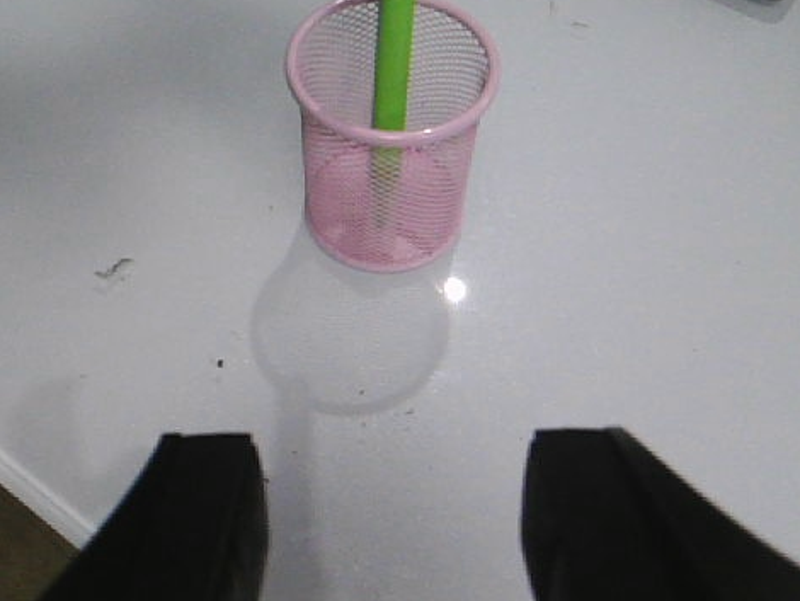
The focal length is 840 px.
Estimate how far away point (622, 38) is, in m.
0.509
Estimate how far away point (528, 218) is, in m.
0.430
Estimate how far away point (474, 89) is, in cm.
36.2
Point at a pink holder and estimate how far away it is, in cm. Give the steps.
Position in the image: (385, 193)
Edges: (303, 131), (475, 131)
Size in the image = 475 - 303 = 172 px
True size: about 7.1 cm
Distance from the camera = focal length * true size / size in the image = 840 * 7.1 / 172 = 34.7 cm
